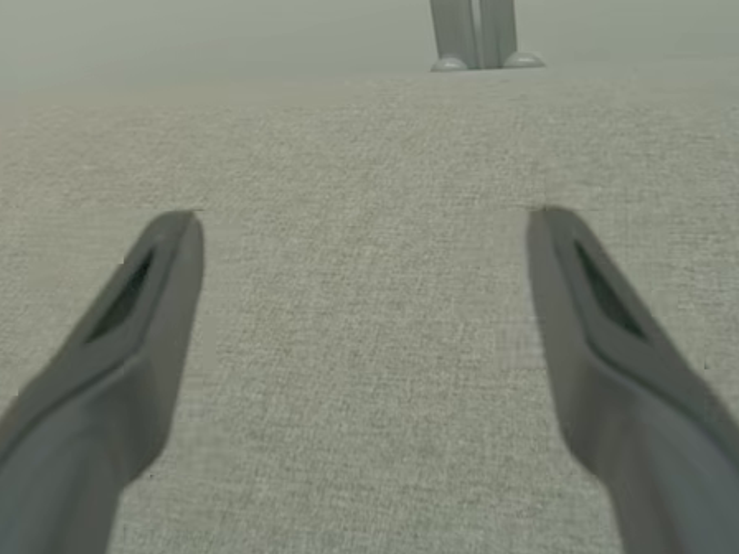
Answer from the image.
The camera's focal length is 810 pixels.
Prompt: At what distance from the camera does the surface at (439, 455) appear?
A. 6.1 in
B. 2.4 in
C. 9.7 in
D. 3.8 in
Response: C

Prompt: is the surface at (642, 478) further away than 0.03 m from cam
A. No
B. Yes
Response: B

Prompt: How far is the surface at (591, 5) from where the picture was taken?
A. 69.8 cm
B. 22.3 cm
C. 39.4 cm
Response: A

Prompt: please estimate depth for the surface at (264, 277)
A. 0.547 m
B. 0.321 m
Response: B

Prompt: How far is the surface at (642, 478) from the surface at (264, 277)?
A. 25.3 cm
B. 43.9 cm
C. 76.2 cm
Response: A

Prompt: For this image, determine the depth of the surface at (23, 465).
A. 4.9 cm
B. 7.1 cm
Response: B

